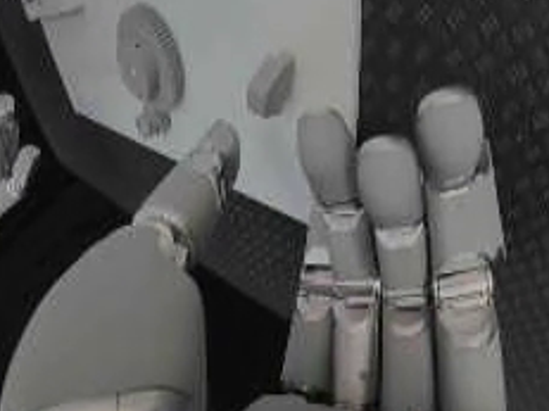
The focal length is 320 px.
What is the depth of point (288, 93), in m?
0.154
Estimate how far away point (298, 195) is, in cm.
18.7
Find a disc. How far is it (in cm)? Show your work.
Pixel: (148, 65)
Edges: (131, 6), (171, 125)
Apparent size = sqrt((171 - 131)^2 + (125 - 6)^2) = 126 px
Actual size ≈ 7.4 cm
Depth = focal length * actual size / apparent size = 320 * 7.4 / 126 = 18.8 cm
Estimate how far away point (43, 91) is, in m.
0.397
